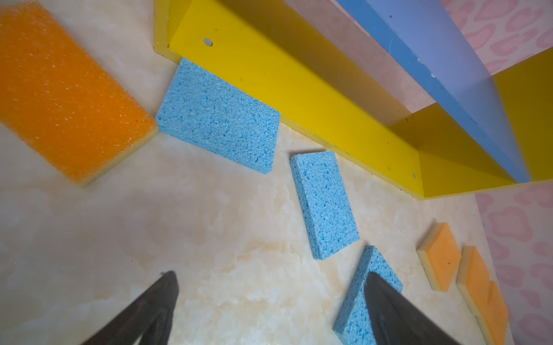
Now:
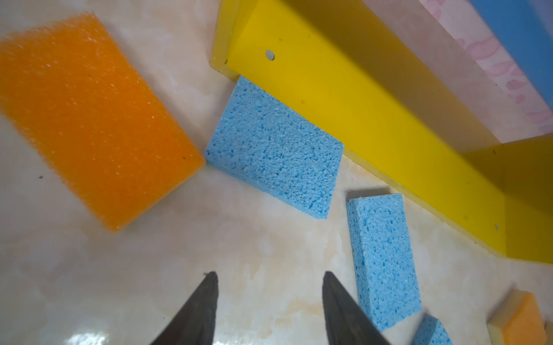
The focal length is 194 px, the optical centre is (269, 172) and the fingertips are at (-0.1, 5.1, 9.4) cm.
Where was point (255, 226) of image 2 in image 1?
[209, 181]
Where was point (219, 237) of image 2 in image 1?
[178, 192]
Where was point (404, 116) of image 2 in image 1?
[330, 92]
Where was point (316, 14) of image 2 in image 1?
[246, 11]
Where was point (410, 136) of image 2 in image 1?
[337, 107]
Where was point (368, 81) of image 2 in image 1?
[297, 65]
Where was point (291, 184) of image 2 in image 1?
[237, 143]
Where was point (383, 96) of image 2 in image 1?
[311, 76]
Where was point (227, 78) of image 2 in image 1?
[171, 61]
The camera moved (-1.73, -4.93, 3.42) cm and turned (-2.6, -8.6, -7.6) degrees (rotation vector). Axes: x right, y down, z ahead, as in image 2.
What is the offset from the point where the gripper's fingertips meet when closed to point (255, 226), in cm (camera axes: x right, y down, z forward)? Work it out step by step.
In image 1: (209, 181)
Lens distortion: small
With the camera's turn undone = (209, 181) rotated by (2.6, 8.6, 7.6) degrees = (240, 166)
Shift in y = 166 - 226 = -60 px
Pixels from centre = 166 - 172 = -6 px
Depth = (focal length * move down - pixels from centre * move ahead) / shift = (194 * (-4.93) - (-6) * 3.42) / (-60) = (-956.42 - (-20.52)) / (-60) = -935.9 / (-60) = 15.6 cm
Right of the camera ~ -1.2 cm
Down from the camera ~ 4.1 cm
Offset = (right, down, depth) - fingertips = (-1.2, 4.1, 15.6) - (-0.1, 5.1, 9.4) = (-1.1, -1.0, 6.2) cm
Would the fingertips close on that exact spot? no
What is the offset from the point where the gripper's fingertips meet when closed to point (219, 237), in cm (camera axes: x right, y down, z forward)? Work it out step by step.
In image 1: (178, 192)
Lens distortion: small
With the camera's turn undone = (178, 192) rotated by (2.6, 8.6, 7.6) degrees = (210, 173)
Shift in y = 173 - 237 = -64 px
Pixels from centre = 173 - 172 = 1 px
Depth = (focal length * move down - pixels from centre * move ahead) / shift = (194 * (-4.93) - 1 * 3.42) / (-64) = (-956.42 - 3.42) / (-64) = -959.84 / (-64) = 15.0 cm
Right of the camera ~ -3.8 cm
Down from the camera ~ 4.8 cm
Offset = (right, down, depth) - fingertips = (-3.8, 4.8, 15.0) - (-0.1, 5.1, 9.4) = (-3.7, -0.3, 5.6) cm
Would the fingertips close on that exact spot? no
